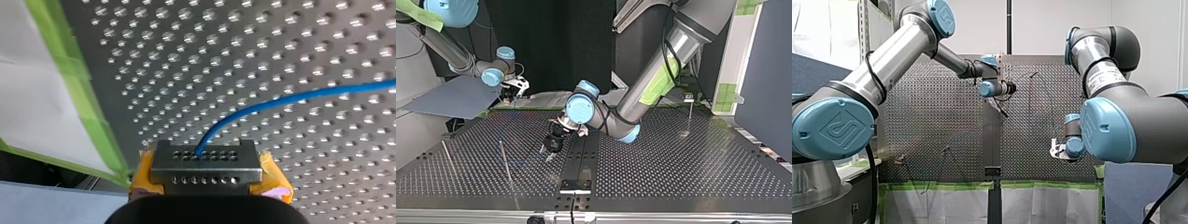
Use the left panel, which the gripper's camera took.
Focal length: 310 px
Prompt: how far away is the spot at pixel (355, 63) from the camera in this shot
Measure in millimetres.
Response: 214 millimetres

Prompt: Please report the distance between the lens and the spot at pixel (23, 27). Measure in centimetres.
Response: 32.7 centimetres

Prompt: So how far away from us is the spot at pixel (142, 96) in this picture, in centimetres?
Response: 32.5 centimetres

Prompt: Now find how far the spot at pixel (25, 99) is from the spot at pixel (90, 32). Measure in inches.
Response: 8.3 inches

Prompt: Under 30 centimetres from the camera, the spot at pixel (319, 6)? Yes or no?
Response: yes

